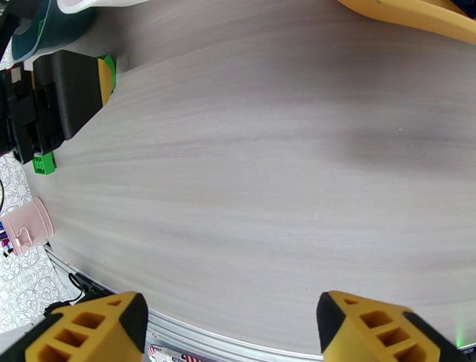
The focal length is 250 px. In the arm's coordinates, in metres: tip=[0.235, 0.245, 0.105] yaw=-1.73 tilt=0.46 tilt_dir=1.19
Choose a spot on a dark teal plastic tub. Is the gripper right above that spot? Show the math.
Dark teal plastic tub: pixel (53, 29)
Going straight down, the gripper lands at: (298, 209)
Error right in the picture ≈ -0.204 m
Error up in the picture ≈ 0.160 m
Picture right, in the arm's axes = (cos(yaw), sin(yaw)) = (cos(-1.73), sin(-1.73)) = (-0.159, -0.987)
Picture up, in the arm's axes = (-sin(yaw), cos(yaw)) = (0.987, -0.159)
Move = error right × picture right + error up × picture up = -0.204 × (-0.159, -0.987) + 0.160 × (0.987, -0.159) = (0.190, 0.176) m
Goal = tip + move = (0.235, 0.245) + (0.190, 0.176) = (0.425, 0.421) m
Length of the move = √(0.190² + 0.176²) = 0.259 m
Lined up (within 0.02 m)? 0.259 ≥ 0.02, so no
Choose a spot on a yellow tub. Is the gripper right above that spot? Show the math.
Yellow tub: pixel (398, 13)
Going straight down, the gripper lands at: (298, 209)
Error right in the picture ≈ 0.052 m
Error up in the picture ≈ 0.122 m
Picture right, in the arm's axes = (cos(yaw), sin(yaw)) = (cos(-1.73), sin(-1.73)) = (-0.159, -0.987)
Picture up, in the arm's axes = (-sin(yaw), cos(yaw)) = (0.987, -0.159)
Move = error right × picture right + error up × picture up = 0.052 × (-0.159, -0.987) + 0.122 × (0.987, -0.159) = (0.112, -0.071) m
Goal = tip + move = (0.235, 0.245) + (0.112, -0.071) = (0.347, 0.174) m
Length of the move = √(0.112² + (-0.071)²) = 0.133 m
Lined up (within 0.02 m)? 0.133 ≥ 0.02, so no
